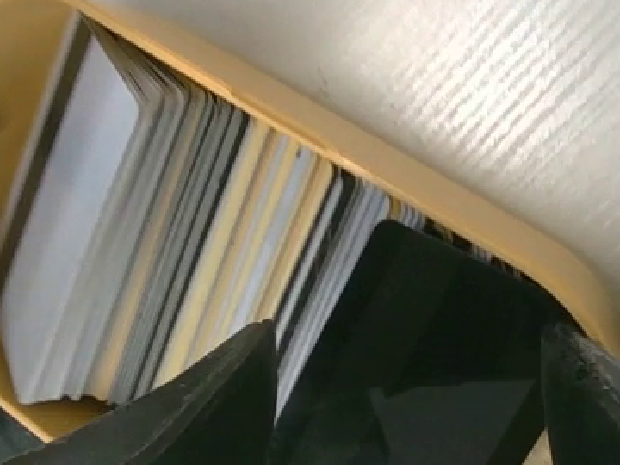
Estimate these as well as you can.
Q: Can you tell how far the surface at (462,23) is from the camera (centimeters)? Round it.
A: 18
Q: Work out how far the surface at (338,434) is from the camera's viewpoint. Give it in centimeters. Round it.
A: 17
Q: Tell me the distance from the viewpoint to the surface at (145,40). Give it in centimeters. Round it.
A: 17
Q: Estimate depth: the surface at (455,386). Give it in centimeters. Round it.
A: 16
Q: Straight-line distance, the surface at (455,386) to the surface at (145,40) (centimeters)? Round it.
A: 10
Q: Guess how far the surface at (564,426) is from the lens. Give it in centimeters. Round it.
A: 12
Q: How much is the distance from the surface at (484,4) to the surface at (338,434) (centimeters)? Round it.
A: 11
